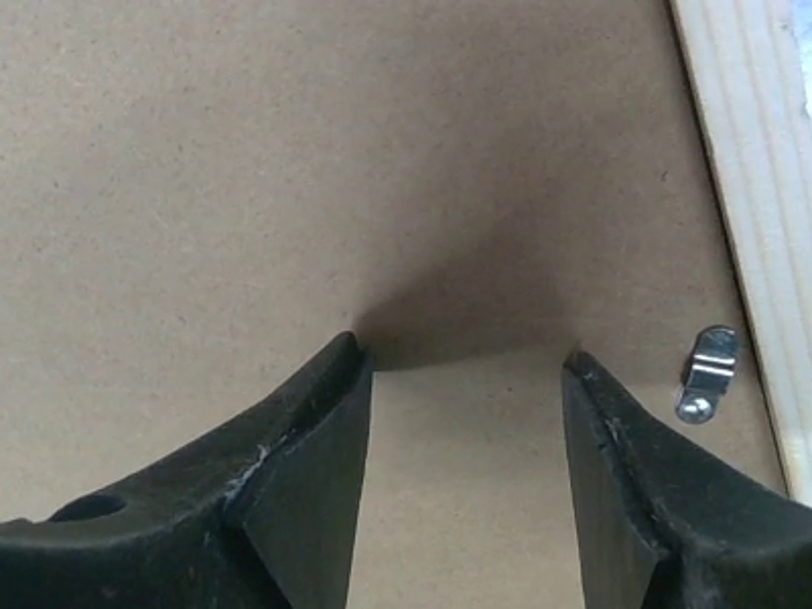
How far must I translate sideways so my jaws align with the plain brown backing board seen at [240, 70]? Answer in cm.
3.7 centimetres to the left
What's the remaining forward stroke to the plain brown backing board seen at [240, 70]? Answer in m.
0.028 metres
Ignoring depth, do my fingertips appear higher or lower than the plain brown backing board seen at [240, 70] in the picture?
lower
